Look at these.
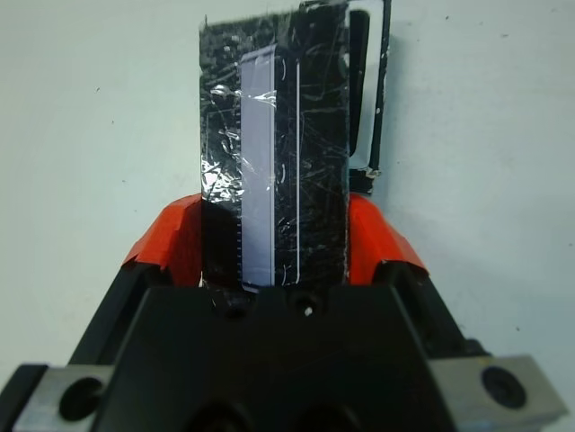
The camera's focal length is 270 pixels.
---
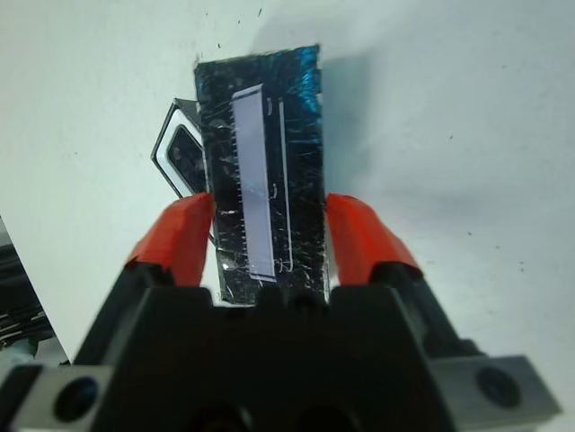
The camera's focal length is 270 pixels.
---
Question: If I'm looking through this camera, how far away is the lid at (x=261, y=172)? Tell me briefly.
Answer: Roughly 12.1 cm from the viewpoint.

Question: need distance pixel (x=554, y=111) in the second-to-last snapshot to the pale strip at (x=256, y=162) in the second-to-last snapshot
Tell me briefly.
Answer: About 14.2 cm apart.

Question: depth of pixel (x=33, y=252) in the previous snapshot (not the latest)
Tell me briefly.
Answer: 16.5 cm.

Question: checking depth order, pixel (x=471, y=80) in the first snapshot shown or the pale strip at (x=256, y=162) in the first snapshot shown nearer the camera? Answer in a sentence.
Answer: The pale strip at (x=256, y=162) in the first snapshot shown is the nearer one.

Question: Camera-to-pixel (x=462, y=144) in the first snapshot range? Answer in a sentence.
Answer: Pixel (x=462, y=144) in the first snapshot sits about 12.7 cm away.

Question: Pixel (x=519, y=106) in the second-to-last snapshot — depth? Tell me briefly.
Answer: Looks like 12.6 cm.

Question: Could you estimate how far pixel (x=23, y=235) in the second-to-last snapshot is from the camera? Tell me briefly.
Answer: 17.2 cm.

